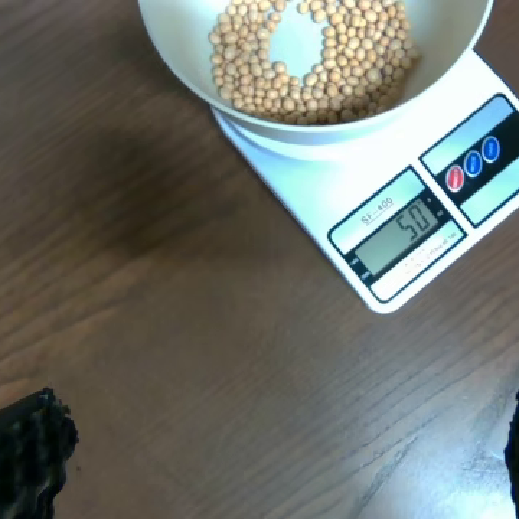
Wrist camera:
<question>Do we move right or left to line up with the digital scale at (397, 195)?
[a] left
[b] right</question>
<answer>b</answer>
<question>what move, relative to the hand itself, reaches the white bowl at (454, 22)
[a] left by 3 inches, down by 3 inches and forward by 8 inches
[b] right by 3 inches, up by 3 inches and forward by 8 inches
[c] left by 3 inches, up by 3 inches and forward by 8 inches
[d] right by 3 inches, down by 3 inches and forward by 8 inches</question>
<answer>b</answer>
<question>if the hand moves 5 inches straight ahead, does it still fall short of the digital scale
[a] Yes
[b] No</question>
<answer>a</answer>
